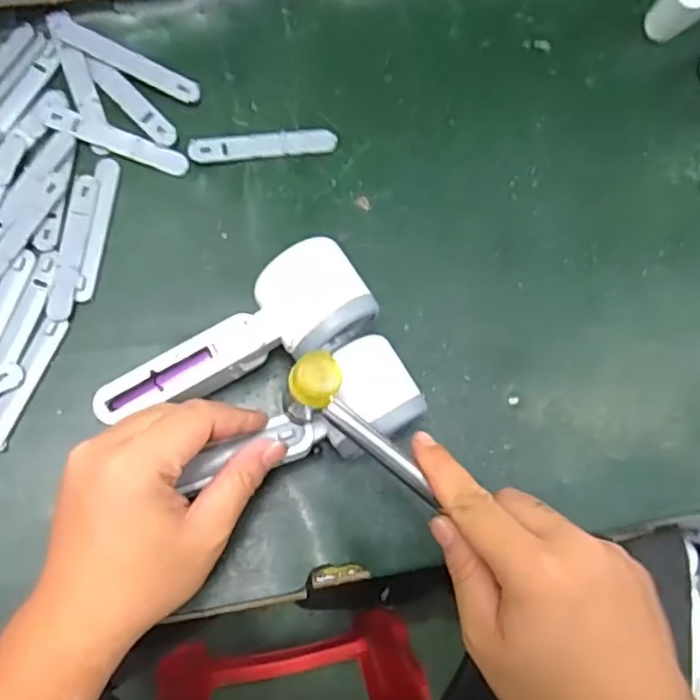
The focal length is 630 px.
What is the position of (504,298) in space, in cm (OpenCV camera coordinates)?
(10.1, -2.8, 43.2)

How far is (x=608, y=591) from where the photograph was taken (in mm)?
262

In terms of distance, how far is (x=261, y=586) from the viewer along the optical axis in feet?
1.178

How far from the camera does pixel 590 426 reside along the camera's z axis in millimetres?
413

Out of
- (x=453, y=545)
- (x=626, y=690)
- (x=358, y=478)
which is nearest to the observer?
(x=626, y=690)

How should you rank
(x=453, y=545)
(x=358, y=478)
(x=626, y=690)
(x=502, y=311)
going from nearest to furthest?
(x=626, y=690) < (x=453, y=545) < (x=358, y=478) < (x=502, y=311)

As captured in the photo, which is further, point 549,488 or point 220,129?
point 220,129

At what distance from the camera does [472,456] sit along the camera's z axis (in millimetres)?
400

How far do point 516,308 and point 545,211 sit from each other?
7.2 centimetres

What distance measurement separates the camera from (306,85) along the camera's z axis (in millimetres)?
463

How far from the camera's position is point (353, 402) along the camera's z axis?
0.338m

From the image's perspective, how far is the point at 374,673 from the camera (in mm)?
734

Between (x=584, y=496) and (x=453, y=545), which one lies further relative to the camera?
(x=584, y=496)

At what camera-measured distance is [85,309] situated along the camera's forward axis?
0.399 m

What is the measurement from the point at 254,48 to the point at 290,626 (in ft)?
2.895

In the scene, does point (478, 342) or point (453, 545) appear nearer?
point (453, 545)

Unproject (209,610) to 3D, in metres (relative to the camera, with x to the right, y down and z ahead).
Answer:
(-0.083, 0.157, 0.351)

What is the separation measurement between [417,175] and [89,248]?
218mm

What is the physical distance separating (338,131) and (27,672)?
371 mm

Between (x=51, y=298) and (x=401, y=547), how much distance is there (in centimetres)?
26.5

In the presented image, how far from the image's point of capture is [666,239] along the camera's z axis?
460 millimetres

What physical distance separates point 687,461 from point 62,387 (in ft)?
1.307

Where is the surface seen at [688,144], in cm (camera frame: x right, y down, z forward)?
(23.7, -13.5, 48.6)
